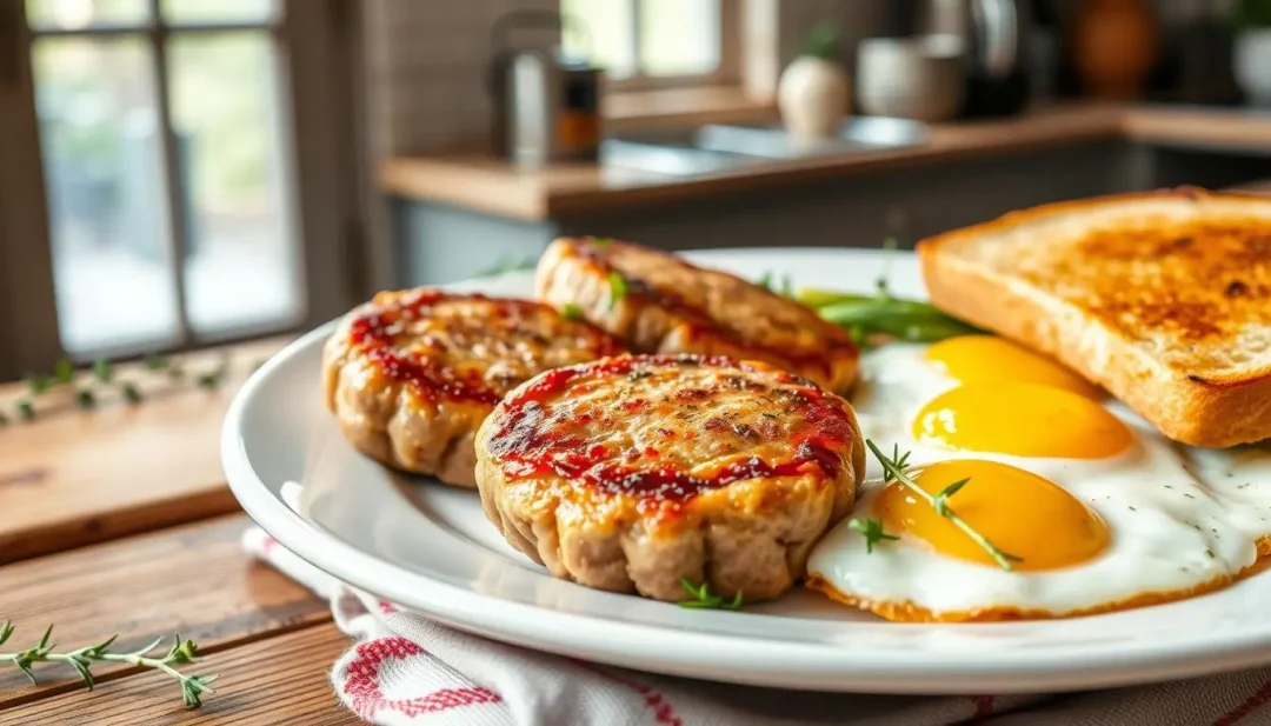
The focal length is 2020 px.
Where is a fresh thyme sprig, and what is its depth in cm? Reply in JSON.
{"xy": [938, 501], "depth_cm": 41.3}
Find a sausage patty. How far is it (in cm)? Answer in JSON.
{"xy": [671, 473], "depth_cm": 41.1}
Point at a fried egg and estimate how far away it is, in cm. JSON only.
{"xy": [1022, 495], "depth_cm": 42.3}
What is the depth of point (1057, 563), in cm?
41.1
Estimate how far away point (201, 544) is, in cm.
49.7
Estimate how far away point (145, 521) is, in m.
0.505
